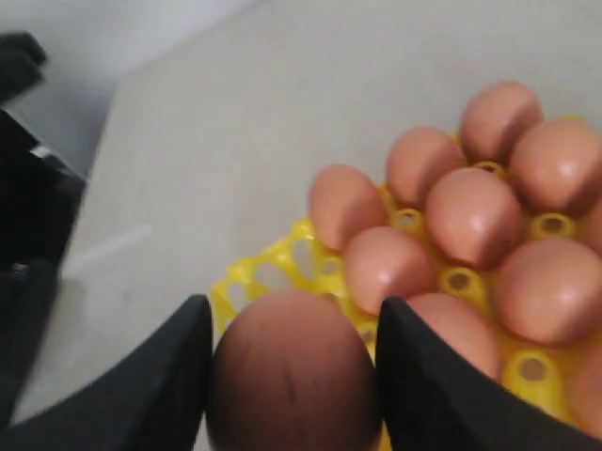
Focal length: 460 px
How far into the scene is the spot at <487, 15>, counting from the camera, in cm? 41.9
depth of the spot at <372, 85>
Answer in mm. 427
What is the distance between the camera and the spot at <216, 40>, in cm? 66.0
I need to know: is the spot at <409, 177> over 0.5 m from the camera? No.
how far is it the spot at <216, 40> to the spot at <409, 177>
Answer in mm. 500
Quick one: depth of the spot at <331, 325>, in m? 0.103
